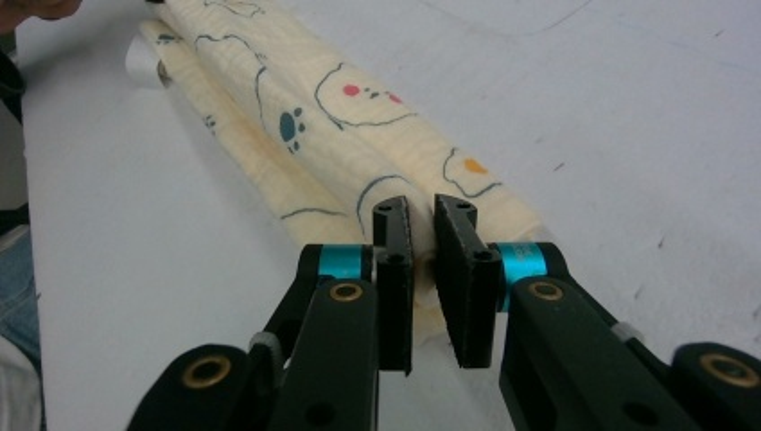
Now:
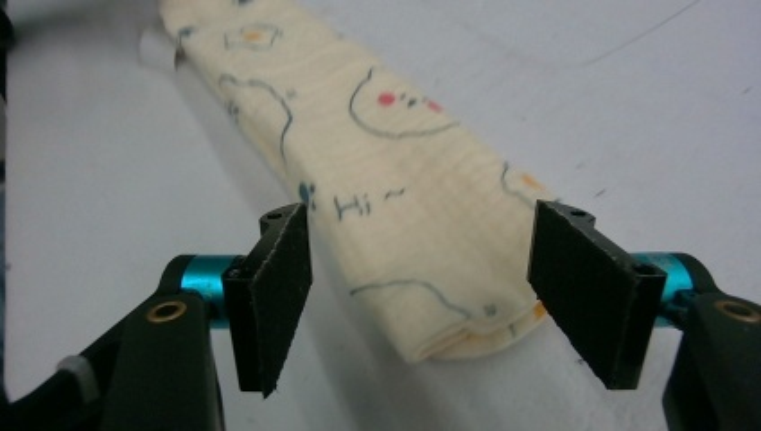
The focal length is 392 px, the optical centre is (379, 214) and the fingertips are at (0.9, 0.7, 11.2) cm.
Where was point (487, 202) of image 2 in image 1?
[426, 189]
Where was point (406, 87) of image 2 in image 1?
[369, 82]
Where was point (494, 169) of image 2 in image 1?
[439, 156]
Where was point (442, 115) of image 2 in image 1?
[400, 107]
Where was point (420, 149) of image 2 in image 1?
[376, 138]
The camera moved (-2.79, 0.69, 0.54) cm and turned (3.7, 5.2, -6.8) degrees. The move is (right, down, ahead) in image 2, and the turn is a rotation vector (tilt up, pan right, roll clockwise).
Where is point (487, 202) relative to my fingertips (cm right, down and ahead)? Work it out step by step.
Same point in image 1: (426, 189)
Lens distortion: small
Without the rotation = (426, 189) rotated by (-3.7, -5.2, 6.8) degrees = (391, 218)
Shift in x = 391 - 487 = -96 px
Pixels from centre = 391 - 379 = 12 px
Depth = (focal length * move right - pixels from centre * move ahead) / shift = (392 * (-2.79) - 12 * 0.54) / (-96) = (-1093.68 - 6.48) / (-96) = -1100.16 / (-96) = 11.5 cm
Right of the camera = (x - centre x) * depth / focal length = (487 - 379) * 11.5 / 392 = 3.2 cm
Down from the camera = (y - centre y) * depth / focal length = (202 - 214) * 11.5 / 392 = -0.4 cm
Offset = (right, down, depth) - fingertips = (3.2, -0.4, 11.5) - (0.9, 0.7, 11.2) = (2.3, -1.1, 0.3) cm
Between the fingers? maybe
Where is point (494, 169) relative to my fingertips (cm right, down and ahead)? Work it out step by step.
Same point in image 1: (439, 156)
Lens distortion: small
Without the rotation = (439, 156) rotated by (-3.7, -5.2, 6.8) degrees = (408, 187)
Shift in x = 408 - 494 = -86 px
Pixels from centre = 408 - 379 = 29 px
Depth = (focal length * move right - pixels from centre * move ahead) / shift = (392 * (-2.79) - 29 * 0.54) / (-86) = (-1093.68 - 15.66) / (-86) = -1109.34 / (-86) = 12.9 cm
Right of the camera = (x - centre x) * depth / focal length = (494 - 379) * 12.9 / 392 = 3.8 cm
Down from the camera = (y - centre y) * depth / focal length = (169 - 214) * 12.9 / 392 = -1.5 cm
Offset = (right, down, depth) - fingertips = (3.8, -1.5, 12.9) - (0.9, 0.7, 11.2) = (2.9, -2.2, 1.7) cm
Between the fingers? no
